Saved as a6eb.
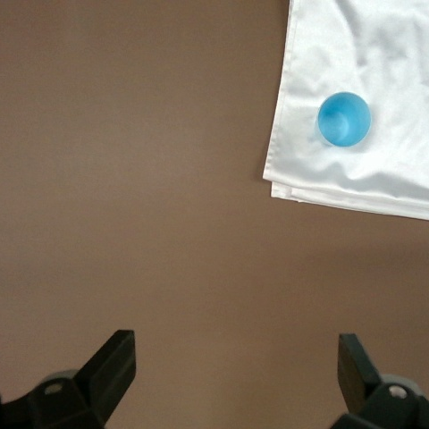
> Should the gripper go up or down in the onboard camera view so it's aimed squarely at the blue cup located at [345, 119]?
Up
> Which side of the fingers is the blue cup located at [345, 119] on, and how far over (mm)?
Right: 129 mm
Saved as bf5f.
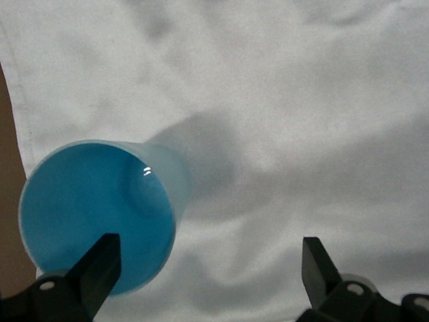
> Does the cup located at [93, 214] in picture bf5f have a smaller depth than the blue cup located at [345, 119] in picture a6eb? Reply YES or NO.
YES
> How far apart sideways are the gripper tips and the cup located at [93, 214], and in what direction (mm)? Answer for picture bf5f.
Left: 74 mm
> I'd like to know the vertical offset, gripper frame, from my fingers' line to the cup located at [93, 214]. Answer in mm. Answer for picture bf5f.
Up: 10 mm
